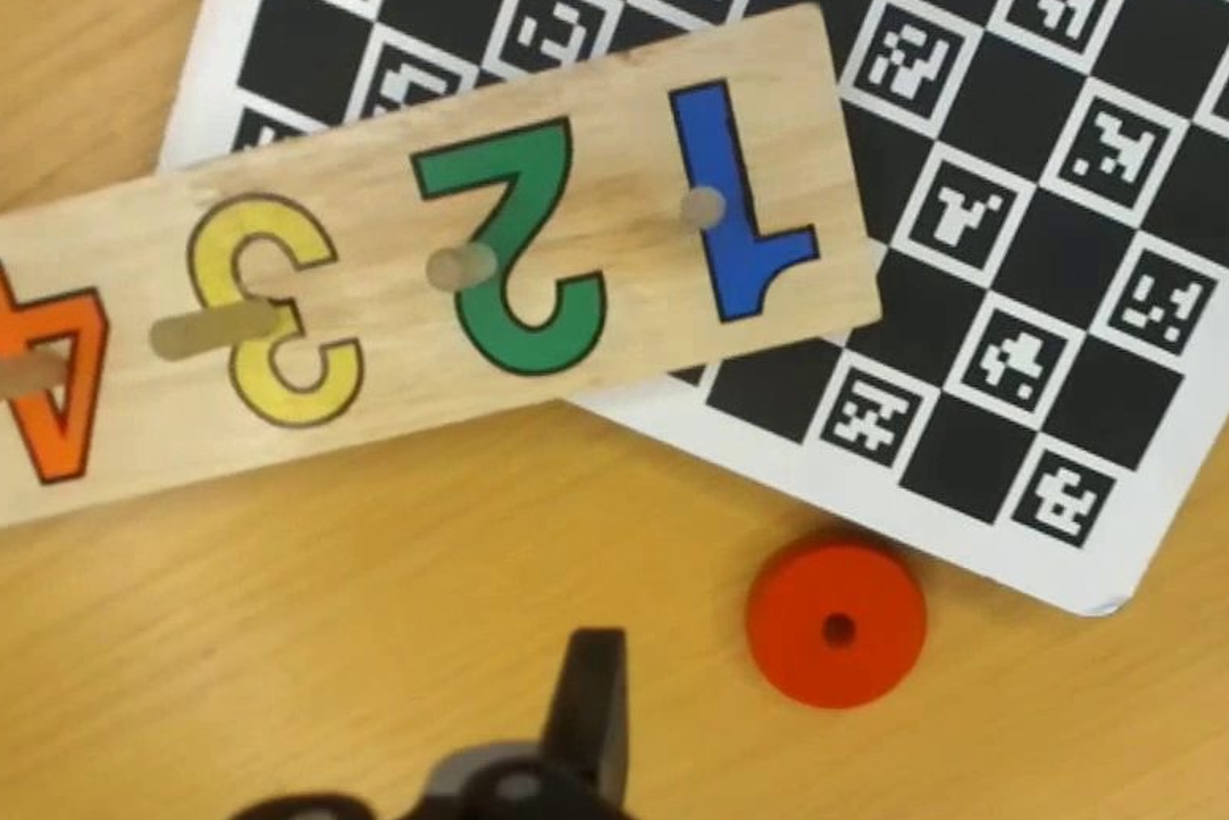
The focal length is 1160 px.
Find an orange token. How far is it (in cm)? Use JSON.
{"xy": [834, 605], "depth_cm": 23.6}
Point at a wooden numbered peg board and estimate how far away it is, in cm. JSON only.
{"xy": [546, 168], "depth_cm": 19.8}
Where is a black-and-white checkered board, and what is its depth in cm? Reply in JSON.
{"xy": [1123, 89], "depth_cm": 20.4}
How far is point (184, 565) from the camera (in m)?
0.24
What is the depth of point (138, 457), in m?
0.22
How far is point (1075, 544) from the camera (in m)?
0.22
